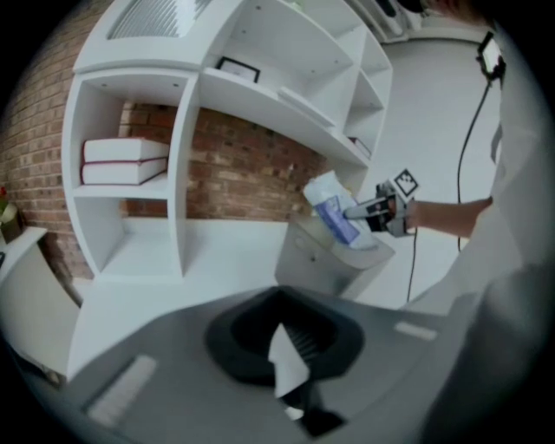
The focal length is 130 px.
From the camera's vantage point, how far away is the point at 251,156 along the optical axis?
0.550 m

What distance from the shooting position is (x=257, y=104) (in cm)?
27.0

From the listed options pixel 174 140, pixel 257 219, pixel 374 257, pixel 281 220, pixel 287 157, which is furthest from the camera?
pixel 281 220

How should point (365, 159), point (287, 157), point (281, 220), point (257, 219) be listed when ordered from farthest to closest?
point (281, 220), point (257, 219), point (287, 157), point (365, 159)

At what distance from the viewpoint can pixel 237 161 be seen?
530 millimetres

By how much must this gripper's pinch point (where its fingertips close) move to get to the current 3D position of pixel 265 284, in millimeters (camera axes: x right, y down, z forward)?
(-52, 151, 299)

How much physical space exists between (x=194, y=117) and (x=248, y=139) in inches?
10.27

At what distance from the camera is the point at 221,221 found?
548mm

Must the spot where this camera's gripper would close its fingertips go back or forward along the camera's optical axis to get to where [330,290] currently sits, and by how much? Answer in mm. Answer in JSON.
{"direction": "forward", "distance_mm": 137}

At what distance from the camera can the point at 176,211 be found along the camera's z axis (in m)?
0.257

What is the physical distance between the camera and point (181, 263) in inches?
12.79

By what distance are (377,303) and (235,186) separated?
1.232 meters

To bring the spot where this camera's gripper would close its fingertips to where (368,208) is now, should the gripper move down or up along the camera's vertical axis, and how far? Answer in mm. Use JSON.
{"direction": "up", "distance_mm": 86}

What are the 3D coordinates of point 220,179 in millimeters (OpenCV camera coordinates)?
(-256, -192, 532)

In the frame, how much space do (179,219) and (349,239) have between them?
443 millimetres

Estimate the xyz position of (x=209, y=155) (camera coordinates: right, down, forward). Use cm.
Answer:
(-28.4, -27.4, 46.3)

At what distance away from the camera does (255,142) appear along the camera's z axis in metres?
0.525

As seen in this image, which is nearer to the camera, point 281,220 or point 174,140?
point 174,140

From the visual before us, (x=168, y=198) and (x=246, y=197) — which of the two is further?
(x=246, y=197)

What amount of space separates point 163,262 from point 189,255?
93mm

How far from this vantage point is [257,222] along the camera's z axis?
2.136 ft

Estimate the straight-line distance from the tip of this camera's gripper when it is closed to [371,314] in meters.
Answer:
0.072

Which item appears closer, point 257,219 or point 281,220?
point 257,219

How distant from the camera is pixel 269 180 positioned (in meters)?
0.652

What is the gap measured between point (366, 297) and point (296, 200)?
92.7 centimetres

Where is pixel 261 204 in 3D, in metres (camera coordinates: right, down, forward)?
(-0.094, -0.100, 0.695)

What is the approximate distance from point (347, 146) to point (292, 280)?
18.91 inches
